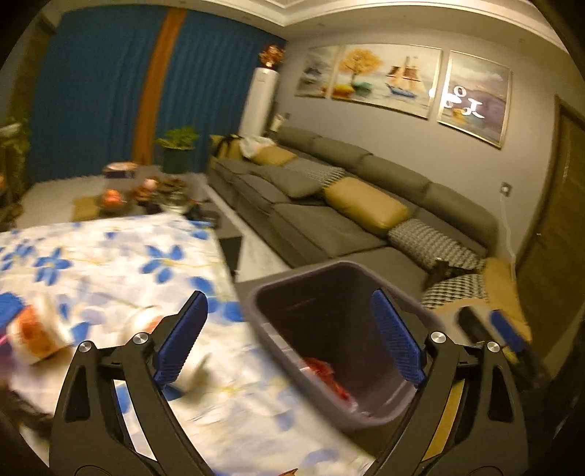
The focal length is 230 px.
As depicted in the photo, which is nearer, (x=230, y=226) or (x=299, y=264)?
(x=230, y=226)

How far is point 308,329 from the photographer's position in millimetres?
400

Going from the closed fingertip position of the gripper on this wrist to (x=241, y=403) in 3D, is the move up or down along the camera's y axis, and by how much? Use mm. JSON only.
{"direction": "down", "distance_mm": 147}

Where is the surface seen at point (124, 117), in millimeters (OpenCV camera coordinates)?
(-2114, -1484, 1973)

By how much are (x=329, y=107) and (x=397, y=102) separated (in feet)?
2.836

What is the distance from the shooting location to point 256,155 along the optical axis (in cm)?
240.1

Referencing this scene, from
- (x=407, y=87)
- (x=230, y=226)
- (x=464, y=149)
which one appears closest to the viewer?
(x=230, y=226)

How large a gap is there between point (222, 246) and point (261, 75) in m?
2.805

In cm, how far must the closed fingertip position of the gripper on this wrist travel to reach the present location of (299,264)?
126.8

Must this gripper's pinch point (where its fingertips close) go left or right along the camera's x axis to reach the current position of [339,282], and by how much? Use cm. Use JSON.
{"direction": "right", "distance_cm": 9.3}

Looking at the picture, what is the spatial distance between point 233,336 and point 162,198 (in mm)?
709

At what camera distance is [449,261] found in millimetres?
1019

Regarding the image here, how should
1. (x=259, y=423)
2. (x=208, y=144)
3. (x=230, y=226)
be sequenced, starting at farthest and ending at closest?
1. (x=208, y=144)
2. (x=230, y=226)
3. (x=259, y=423)

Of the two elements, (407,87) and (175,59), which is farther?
(175,59)

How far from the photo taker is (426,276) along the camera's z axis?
1101mm

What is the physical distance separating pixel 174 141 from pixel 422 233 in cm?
160.7

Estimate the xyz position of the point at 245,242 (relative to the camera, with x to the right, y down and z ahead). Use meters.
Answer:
(-0.341, 0.071, 1.708)

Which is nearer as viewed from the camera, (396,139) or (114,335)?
(114,335)

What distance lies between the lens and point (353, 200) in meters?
1.605

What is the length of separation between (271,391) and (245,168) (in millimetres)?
2144

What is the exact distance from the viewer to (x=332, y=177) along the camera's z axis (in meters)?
1.847

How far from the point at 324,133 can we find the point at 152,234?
7.891ft

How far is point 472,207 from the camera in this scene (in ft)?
3.907

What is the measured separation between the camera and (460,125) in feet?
4.079

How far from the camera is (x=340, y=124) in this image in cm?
220.3

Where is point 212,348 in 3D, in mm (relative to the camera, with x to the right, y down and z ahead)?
(-95, 142, 237)

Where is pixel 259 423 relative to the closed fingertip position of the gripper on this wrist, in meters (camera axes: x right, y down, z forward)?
(-0.031, 0.162, 0.035)
